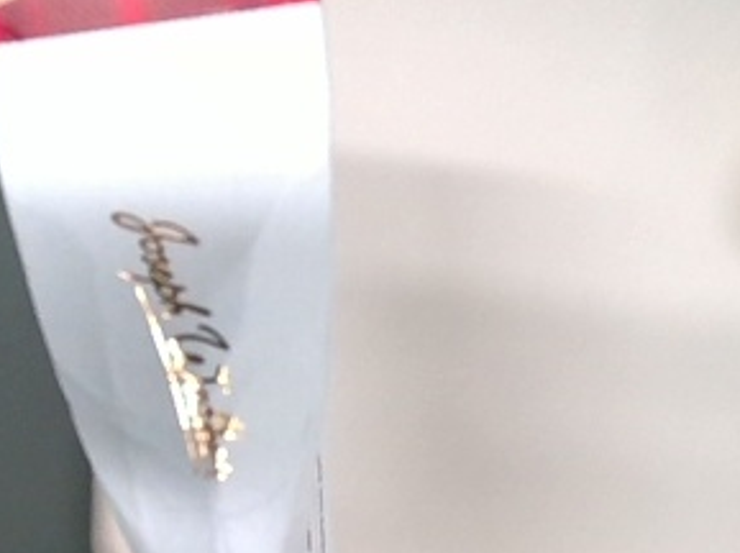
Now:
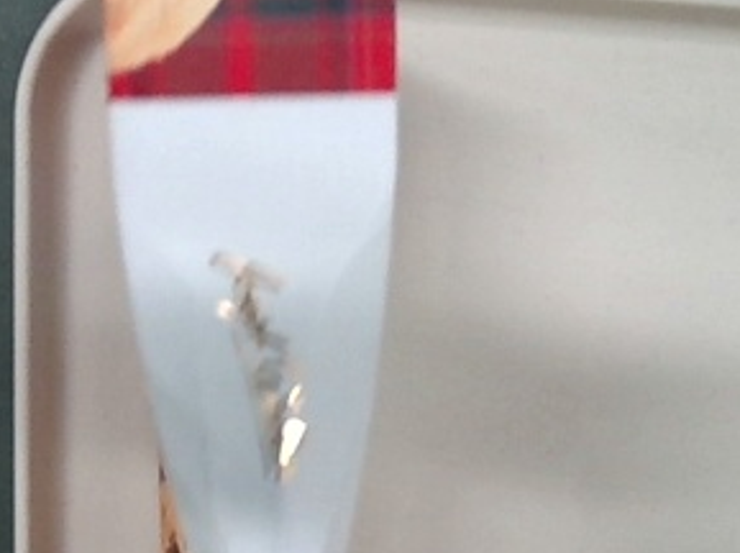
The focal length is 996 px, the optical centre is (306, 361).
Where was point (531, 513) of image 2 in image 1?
[413, 258]
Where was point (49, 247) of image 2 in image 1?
hidden
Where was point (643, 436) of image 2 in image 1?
[484, 210]
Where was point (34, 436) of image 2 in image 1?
hidden
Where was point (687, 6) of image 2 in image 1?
out of view
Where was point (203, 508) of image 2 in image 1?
moved
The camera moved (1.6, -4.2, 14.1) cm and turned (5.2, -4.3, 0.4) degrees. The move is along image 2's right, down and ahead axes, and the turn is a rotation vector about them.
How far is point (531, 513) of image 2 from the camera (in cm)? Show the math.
Same point in image 1: (413, 258)
Lens distortion: small
With the camera's turn undone = (413, 258) rotated by (-5.2, 4.3, -0.4) degrees = (488, 347)
Parallax in y = 347 - 513 = -166 px
Pixels from centre = 347 - 361 = -14 px
Depth = (focal length · move down - pixels from centre · move ahead) / parallax = (996 · (-4.2) - (-14) · 14.1) / (-166) = (-4183.2 - (-197.4)) / (-166) = -3985.8 / (-166) = 24.0 cm
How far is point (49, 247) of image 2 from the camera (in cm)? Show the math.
Same point in image 1: hidden, so can't triangulate
Depth ≈ 21.5 cm
